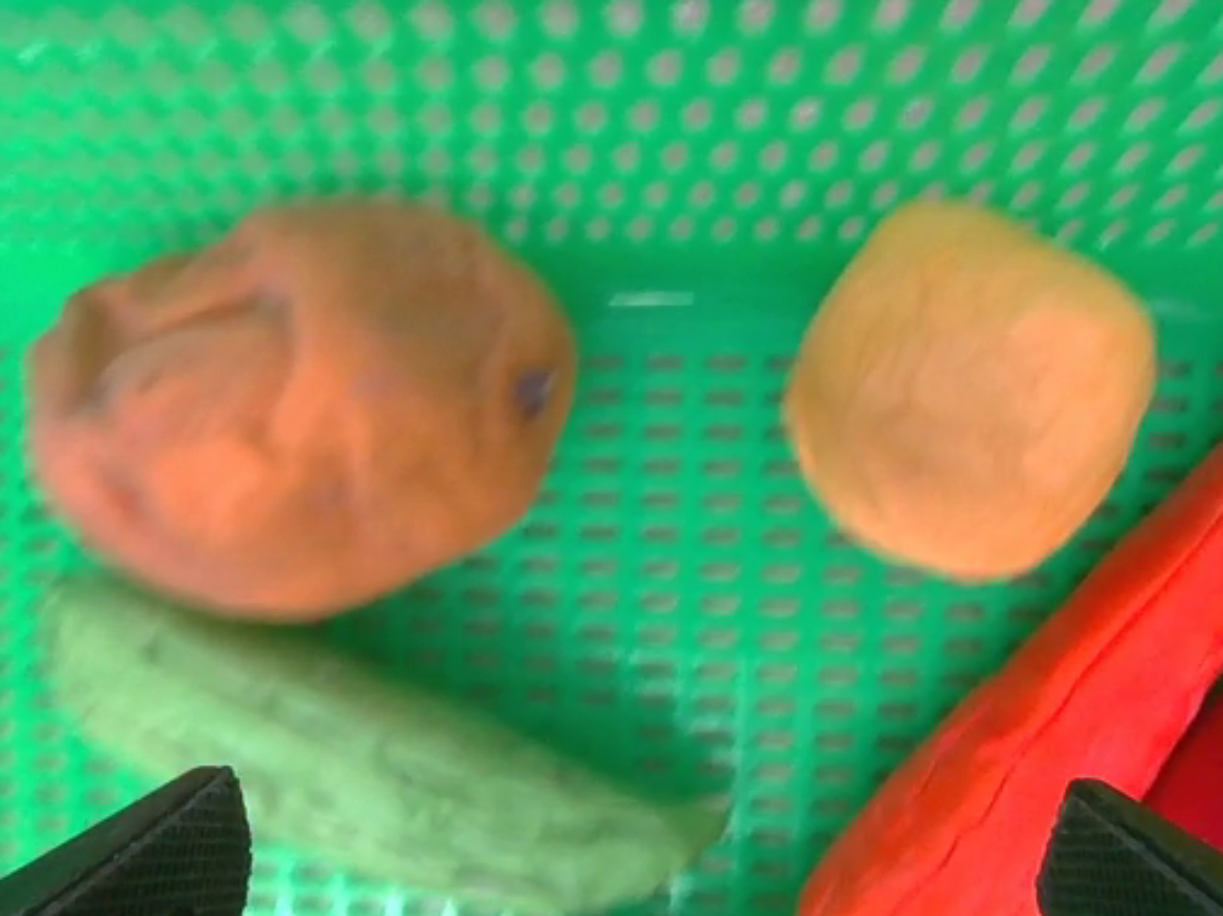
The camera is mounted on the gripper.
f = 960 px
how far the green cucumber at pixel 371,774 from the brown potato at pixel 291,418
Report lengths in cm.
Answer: ~6.5 cm
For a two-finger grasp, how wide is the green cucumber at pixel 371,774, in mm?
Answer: It's about 31 mm across.
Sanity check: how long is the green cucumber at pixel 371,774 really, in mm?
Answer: Somewhere around 117 mm.
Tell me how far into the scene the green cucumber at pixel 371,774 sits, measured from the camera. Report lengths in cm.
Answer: It's 15.9 cm away.
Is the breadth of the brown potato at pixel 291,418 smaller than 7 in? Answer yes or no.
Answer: Yes
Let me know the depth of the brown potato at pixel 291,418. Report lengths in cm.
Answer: Maybe 12.6 cm.
